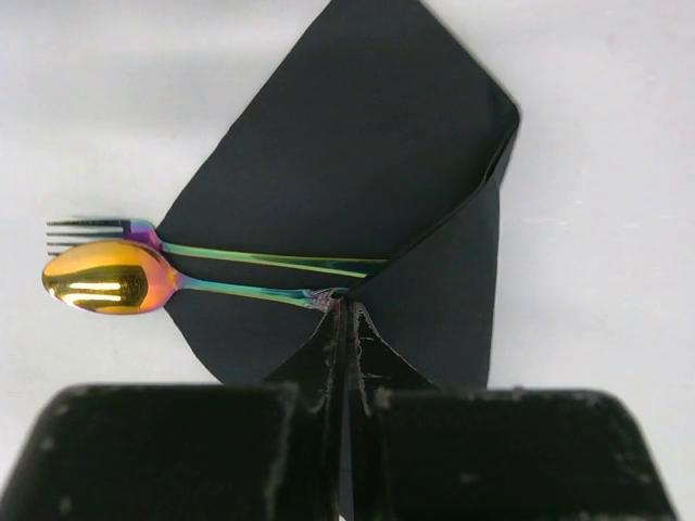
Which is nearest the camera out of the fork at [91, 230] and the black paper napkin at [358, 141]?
black paper napkin
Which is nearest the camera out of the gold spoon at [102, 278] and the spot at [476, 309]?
spot at [476, 309]
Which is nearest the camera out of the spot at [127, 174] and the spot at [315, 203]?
spot at [315, 203]
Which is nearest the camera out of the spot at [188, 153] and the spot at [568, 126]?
spot at [568, 126]
